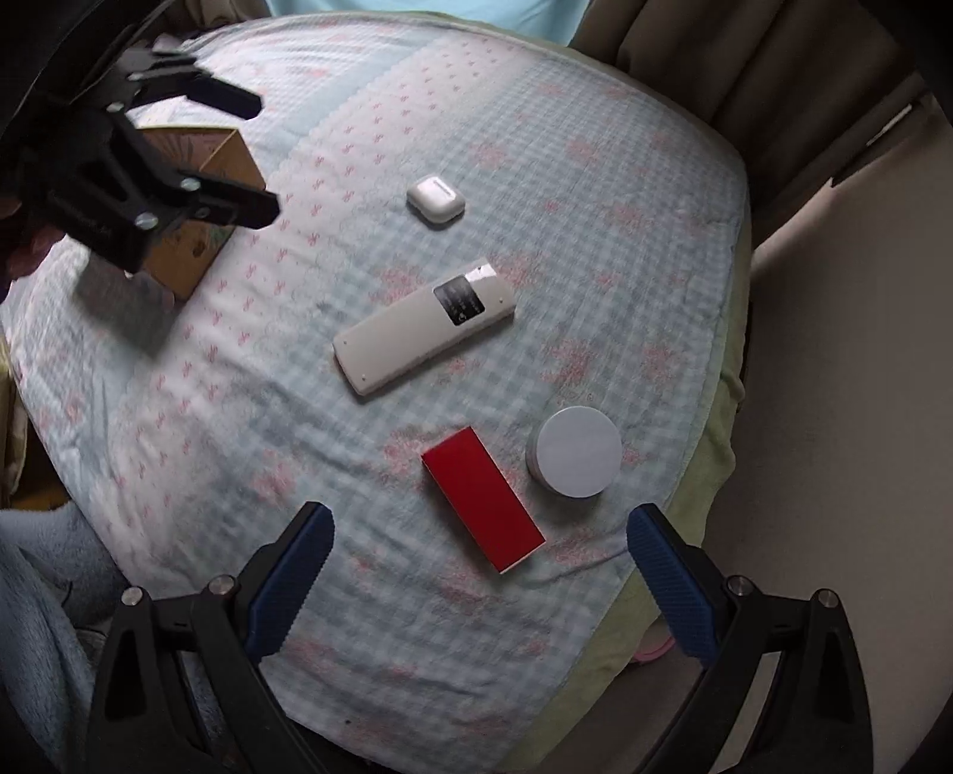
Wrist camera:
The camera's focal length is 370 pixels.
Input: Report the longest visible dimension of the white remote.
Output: approx. 15.5 centimeters
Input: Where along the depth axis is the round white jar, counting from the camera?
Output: approx. 26.2 centimeters
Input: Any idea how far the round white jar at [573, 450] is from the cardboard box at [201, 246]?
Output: approx. 40.4 centimeters
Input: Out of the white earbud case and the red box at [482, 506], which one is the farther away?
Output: the white earbud case
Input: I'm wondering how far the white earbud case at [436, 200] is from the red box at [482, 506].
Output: approx. 27.6 centimeters
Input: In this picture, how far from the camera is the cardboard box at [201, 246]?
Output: approx. 27.3 centimeters
